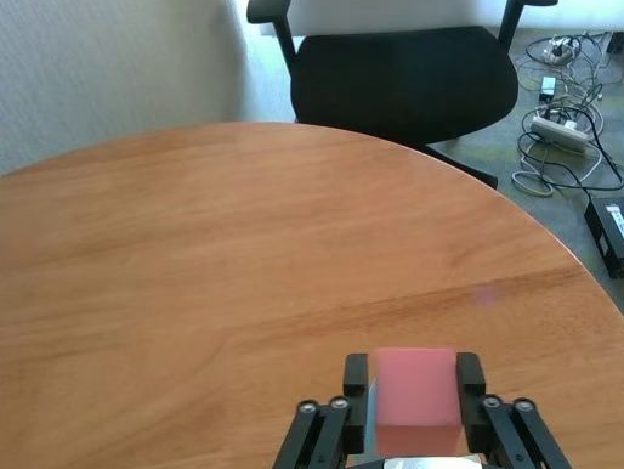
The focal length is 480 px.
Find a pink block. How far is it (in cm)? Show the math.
Pixel: (419, 413)
Edges: (377, 403), (457, 402)
Size in the image = √((457 - 377)² + (403 - 402)²) = 80 px
Real size ≈ 2.7 cm
Distance = focal length × real size / size in the image = 480 × 2.7 / 80 = 16.2 cm
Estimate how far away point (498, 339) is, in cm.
28.4
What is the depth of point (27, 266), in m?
0.34
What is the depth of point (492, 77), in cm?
111.4
